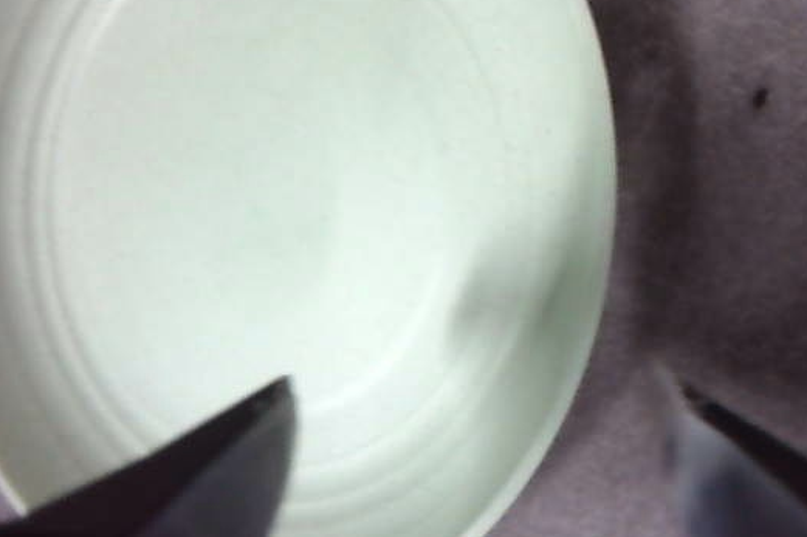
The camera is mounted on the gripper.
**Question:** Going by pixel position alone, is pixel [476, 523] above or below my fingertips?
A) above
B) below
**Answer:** B

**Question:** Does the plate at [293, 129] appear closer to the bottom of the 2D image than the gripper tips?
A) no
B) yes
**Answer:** A

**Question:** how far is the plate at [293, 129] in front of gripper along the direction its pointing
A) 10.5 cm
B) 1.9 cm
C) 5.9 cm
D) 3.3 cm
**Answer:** C

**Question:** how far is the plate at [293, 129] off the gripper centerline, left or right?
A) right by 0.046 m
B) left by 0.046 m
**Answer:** B

